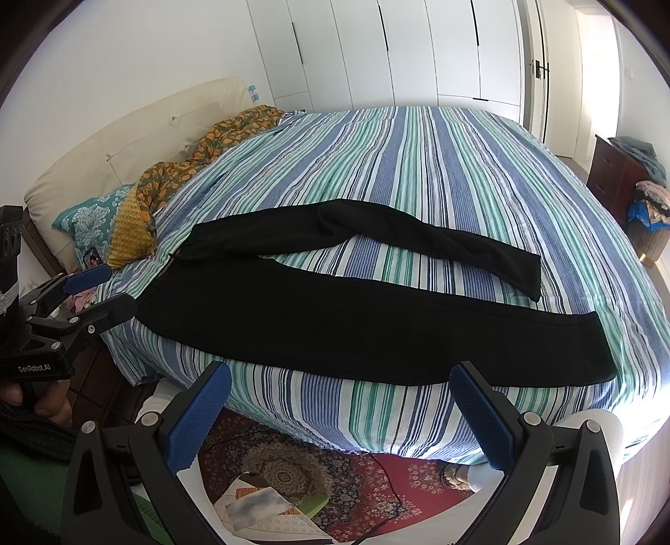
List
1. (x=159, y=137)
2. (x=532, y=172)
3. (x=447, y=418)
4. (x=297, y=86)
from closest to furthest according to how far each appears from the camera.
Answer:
(x=447, y=418), (x=532, y=172), (x=159, y=137), (x=297, y=86)

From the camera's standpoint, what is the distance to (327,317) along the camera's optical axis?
14.86 inches

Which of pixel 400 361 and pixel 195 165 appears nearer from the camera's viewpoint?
pixel 400 361

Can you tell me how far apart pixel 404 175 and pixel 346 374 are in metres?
0.583

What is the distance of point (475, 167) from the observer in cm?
64.6

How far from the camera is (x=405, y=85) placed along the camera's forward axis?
1.716m

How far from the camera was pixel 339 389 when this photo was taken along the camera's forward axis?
305 millimetres

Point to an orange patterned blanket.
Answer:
(201, 163)

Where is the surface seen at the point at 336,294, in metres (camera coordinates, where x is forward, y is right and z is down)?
(0.409, -0.004, 0.009)

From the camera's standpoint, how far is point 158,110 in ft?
2.794

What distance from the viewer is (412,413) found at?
0.279m

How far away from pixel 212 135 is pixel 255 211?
0.870 meters

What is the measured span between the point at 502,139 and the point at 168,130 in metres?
1.610

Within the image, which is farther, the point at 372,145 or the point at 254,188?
the point at 372,145

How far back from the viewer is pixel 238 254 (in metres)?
0.537

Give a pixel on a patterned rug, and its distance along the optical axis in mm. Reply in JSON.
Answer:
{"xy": [318, 465], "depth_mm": 630}

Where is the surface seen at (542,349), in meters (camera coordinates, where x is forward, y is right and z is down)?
(0.263, 0.276, 0.082)

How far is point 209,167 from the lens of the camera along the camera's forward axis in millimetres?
925

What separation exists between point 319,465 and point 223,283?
57.6 centimetres
